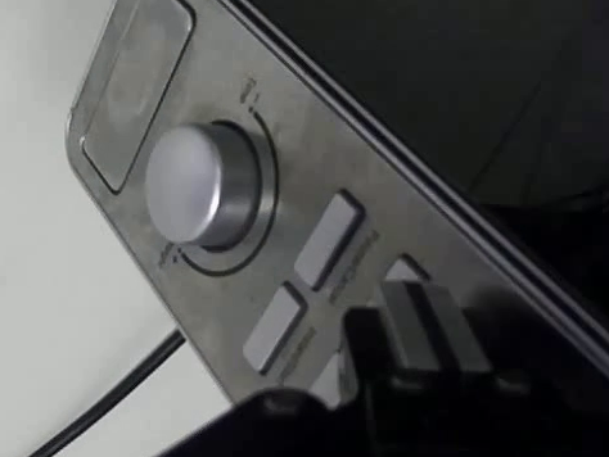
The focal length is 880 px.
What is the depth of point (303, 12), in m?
0.20
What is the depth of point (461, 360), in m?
0.13
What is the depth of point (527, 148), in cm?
16.1
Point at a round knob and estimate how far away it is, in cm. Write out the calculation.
Pixel: (202, 184)
Endpoints: (204, 123), (204, 249)
Span in pixels = 249 - 123 = 126 px
True span ≈ 3.0 cm
Depth = focal length * true span / span in pixels = 880 * 3.0 / 126 = 21.0 cm
